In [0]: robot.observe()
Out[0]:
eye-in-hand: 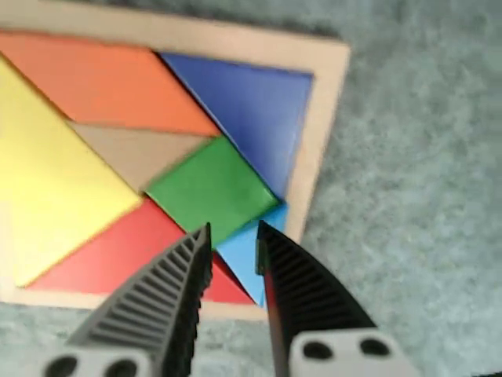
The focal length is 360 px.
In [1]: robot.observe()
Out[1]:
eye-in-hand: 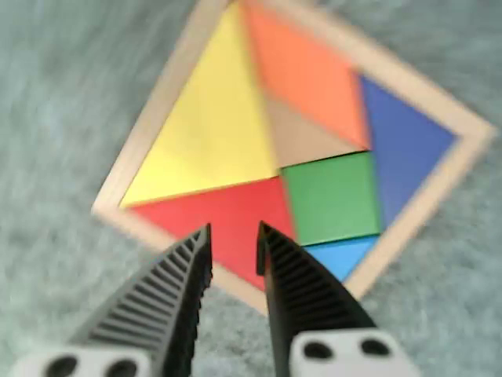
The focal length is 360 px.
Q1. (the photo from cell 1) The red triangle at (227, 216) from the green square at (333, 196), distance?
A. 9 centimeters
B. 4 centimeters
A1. B

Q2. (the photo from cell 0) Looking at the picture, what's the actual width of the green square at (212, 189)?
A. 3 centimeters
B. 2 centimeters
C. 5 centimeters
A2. A

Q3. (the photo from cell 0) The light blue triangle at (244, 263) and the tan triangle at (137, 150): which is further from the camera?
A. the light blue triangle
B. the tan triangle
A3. A

